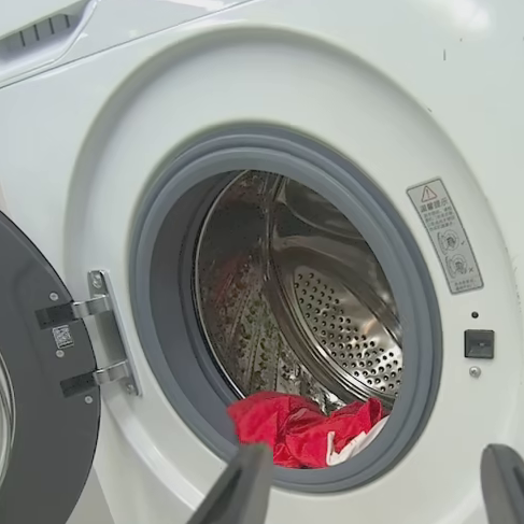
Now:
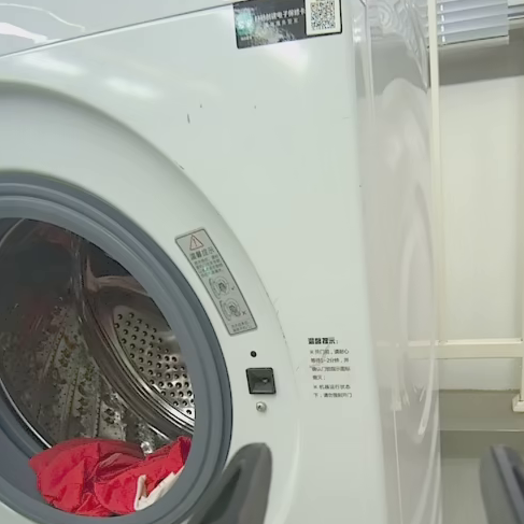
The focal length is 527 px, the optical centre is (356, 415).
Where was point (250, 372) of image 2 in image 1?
[468, 334]
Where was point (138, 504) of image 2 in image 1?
[330, 459]
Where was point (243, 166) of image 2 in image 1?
[501, 106]
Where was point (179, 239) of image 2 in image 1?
[410, 190]
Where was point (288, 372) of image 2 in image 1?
[514, 336]
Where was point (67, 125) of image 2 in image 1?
[309, 71]
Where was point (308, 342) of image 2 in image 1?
out of view
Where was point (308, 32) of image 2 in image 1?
out of view
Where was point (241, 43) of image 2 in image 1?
out of view
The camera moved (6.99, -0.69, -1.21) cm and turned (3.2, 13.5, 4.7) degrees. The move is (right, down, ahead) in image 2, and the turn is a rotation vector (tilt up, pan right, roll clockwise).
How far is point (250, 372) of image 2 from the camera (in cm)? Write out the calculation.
In image 1: (468, 334)
Lens distortion: small
With the camera's turn undone = (468, 334) rotated by (-3.2, -13.5, -4.7) degrees = (336, 362)
Parallax in x = 336 - 250 = 86 px
Pixels from centre = 336 - 356 = -20 px
Depth = (focal length * move right - pixels from centre * move ahead) / parallax = (527 * 6.99 - (-20) * (-1.21)) / 86 = (3683.73 - 24.2) / 86 = 3659.53 / 86 = 42.6 cm
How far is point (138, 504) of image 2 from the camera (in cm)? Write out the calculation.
In image 1: (330, 459)
Lens distortion: small
With the camera's turn undone = (330, 459) rotated by (-3.2, -13.5, -4.7) degrees = (206, 499)
Parallax in x = 206 - 138 = 68 px
Pixels from centre = 206 - 356 = -150 px
Depth = (focal length * move right - pixels from centre * move ahead) / parallax = (527 * 6.99 - (-150) * (-1.21)) / 68 = (3683.73 - 181.5) / 68 = 3502.23 / 68 = 51.5 cm
